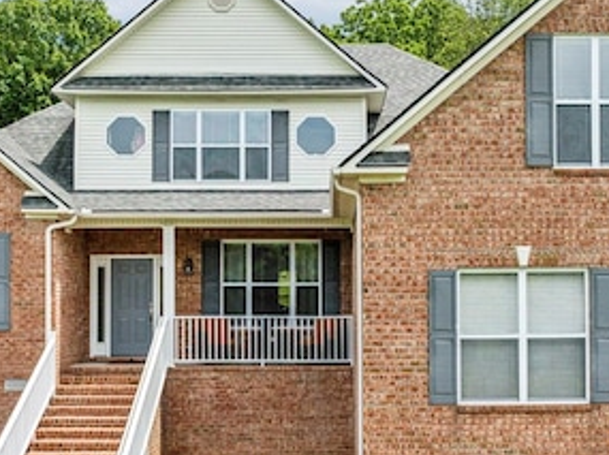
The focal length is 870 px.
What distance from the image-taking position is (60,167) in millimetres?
19466

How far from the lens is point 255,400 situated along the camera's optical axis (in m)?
16.0

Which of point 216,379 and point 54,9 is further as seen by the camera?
point 54,9

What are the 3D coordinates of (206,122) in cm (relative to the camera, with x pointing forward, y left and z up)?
(1886, 210, 223)

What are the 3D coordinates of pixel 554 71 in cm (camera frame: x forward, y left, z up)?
(1160, -334, 207)

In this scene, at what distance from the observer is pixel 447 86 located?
37.5ft

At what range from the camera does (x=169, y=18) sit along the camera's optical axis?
1913cm

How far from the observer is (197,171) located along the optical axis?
18.7 metres

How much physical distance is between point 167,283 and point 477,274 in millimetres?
7721

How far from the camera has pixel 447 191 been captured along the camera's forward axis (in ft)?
37.5

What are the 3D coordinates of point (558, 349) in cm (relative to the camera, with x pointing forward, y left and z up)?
(1131, -336, -161)

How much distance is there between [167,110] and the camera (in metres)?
18.9

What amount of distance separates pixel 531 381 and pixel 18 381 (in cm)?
944

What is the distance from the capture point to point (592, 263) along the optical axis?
11.3 m

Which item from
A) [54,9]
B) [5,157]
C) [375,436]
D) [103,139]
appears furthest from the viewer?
[54,9]

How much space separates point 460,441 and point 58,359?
28.0 ft

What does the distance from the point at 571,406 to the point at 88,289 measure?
10803 millimetres

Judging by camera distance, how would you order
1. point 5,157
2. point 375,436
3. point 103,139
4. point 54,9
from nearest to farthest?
point 375,436 < point 5,157 < point 103,139 < point 54,9

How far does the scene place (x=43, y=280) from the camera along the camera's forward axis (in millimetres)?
16059

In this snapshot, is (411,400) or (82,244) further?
(82,244)

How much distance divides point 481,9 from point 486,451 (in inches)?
1936

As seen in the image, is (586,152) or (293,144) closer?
(586,152)

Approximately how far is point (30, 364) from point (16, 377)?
35cm
